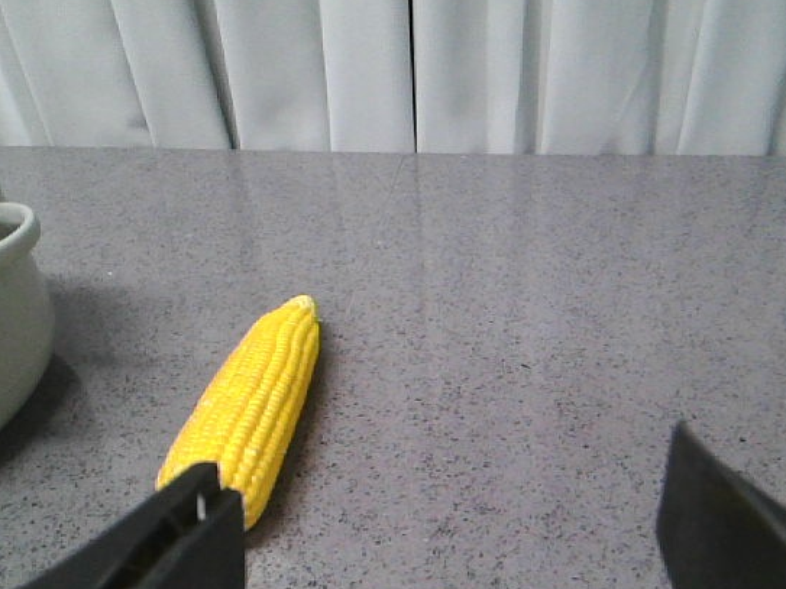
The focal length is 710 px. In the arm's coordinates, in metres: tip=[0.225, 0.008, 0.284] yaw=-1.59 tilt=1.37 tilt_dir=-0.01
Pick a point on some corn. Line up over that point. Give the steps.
Corn: pixel (239, 429)
Where the gripper would land: below the image
Offset right in the image ≈ -0.101 m
Offset up in the image ≈ 0.171 m
Image right, in the arm's axes = (cos(yaw), sin(yaw)) = (cos(-1.59), sin(-1.59)) = (-0.019, -1.000)
Image up, in the arm's axes = (-sin(yaw), cos(yaw)) = (1.000, -0.019)
Move = offset right * image right + offset up * image up = -0.101 * (-0.019, -1.000) + 0.171 * (1.000, -0.019) = (0.173, 0.098) m
Goal = tip + move = (0.225, 0.008) + (0.173, 0.098) = (0.398, 0.106) m
Length of the move = sqrt(0.173^2 + 0.098^2) = 0.199 m
Already lined up (within 0.02 m)? 0.199 >= 0.02, so no
